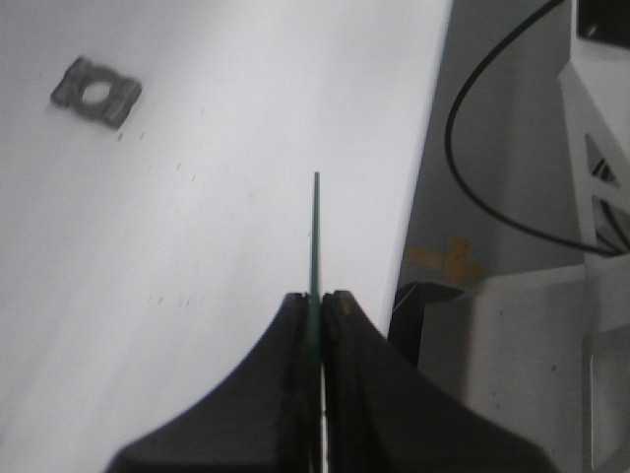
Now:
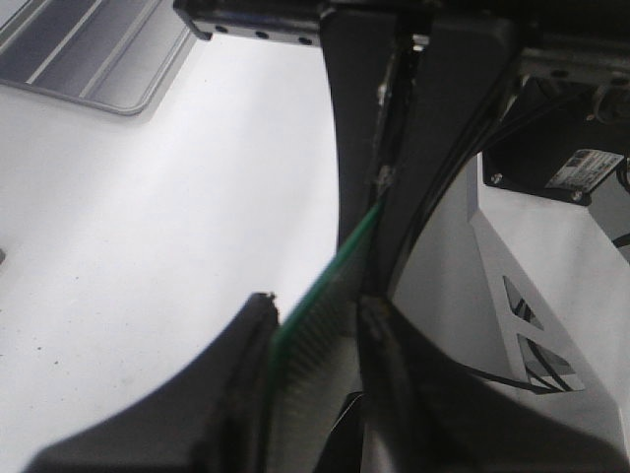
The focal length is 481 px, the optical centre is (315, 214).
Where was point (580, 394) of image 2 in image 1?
out of view
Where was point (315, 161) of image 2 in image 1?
[408, 15]
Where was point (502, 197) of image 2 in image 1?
[596, 51]
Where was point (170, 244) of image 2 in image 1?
[278, 87]
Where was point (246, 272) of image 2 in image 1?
[346, 113]
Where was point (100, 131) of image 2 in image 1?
out of view
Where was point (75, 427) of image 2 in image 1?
[214, 223]
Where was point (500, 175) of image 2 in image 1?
[595, 27]
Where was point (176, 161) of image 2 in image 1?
[278, 13]
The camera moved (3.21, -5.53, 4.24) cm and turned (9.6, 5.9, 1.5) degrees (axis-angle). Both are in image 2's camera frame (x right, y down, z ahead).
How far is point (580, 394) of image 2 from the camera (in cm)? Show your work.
Same point in image 1: out of view, so can't triangulate
Depth by eye ≈ 42.0 cm
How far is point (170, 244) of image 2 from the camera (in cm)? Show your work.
Same point in image 1: (278, 87)
Lens distortion: small
With the camera's turn undone = (278, 87) rotated by (-9.6, -5.9, -1.5) degrees = (227, 171)
Parallax in y = 171 − 244 = -73 px
Pixels from centre = 171 − 214 = -43 px
Depth = (focal length × move down − pixels from centre × move ahead) / parallax = (481 × (-5.53) − (-43) × 4.24) / (-73) = (-2659.93 − (-182.32)) / (-73) = -2477.61 / (-73) = 33.9 cm
